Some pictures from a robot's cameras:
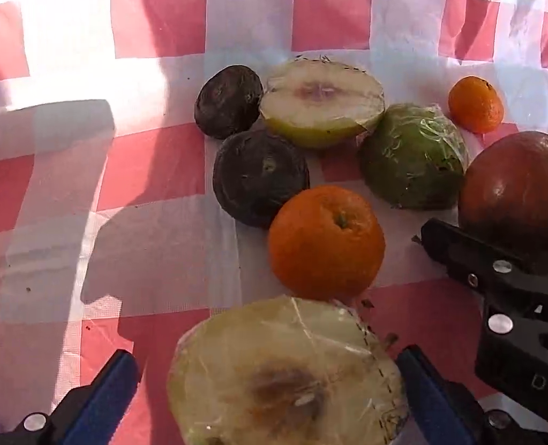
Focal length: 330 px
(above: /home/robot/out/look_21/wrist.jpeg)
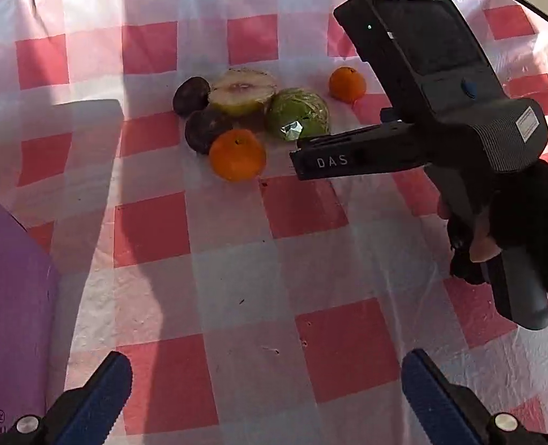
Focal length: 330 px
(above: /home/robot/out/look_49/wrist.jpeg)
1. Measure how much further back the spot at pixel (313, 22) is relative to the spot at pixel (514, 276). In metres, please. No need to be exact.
Roughly 0.17m farther from the camera.
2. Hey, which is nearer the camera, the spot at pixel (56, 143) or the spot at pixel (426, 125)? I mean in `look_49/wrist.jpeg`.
Should be the spot at pixel (426, 125).
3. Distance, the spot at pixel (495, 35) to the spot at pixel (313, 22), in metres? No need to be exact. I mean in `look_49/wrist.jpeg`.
They're about 0.22m apart.
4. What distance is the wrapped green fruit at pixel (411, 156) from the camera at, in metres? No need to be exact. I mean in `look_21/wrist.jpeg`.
Depth: 0.14m.
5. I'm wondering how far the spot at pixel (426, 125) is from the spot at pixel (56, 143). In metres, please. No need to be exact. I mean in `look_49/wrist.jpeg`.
Close to 0.32m.
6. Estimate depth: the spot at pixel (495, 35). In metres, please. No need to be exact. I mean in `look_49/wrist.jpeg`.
Roughly 0.29m.
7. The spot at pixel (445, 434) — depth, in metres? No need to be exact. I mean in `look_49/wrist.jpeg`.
I'd say 0.07m.
